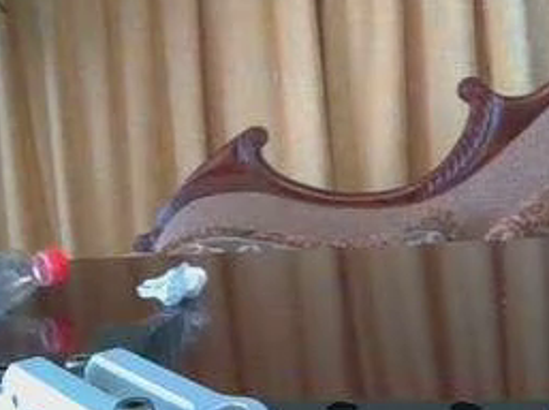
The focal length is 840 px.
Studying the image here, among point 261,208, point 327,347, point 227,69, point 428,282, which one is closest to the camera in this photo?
point 327,347

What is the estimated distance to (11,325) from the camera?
71.6 cm

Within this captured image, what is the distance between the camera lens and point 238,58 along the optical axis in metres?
2.697

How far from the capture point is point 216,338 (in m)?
0.633

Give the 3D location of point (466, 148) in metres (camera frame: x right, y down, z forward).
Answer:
(0.471, -0.139, 2.013)

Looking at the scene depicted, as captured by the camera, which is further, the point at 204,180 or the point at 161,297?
the point at 204,180

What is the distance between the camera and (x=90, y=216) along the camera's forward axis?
289.1 centimetres

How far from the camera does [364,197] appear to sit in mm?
2089

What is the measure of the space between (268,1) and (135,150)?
2.193 feet

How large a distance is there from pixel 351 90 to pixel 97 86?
2.815ft

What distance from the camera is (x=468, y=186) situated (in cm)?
199.9

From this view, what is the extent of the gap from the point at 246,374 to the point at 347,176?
2.150 metres

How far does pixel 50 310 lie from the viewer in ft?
2.474

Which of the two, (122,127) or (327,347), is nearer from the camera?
(327,347)

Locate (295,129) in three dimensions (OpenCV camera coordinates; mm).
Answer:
(71, -243, 2657)

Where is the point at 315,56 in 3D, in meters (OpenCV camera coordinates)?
(0.128, -0.463, 2.575)

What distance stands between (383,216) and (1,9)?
162.3 cm

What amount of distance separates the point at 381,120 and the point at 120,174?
0.905 meters

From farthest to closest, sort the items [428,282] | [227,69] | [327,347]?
1. [227,69]
2. [428,282]
3. [327,347]

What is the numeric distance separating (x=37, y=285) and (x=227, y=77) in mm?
1998

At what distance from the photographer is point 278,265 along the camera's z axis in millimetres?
841

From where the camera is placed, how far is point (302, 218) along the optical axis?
2.061 meters

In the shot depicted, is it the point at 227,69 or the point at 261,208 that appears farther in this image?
the point at 227,69
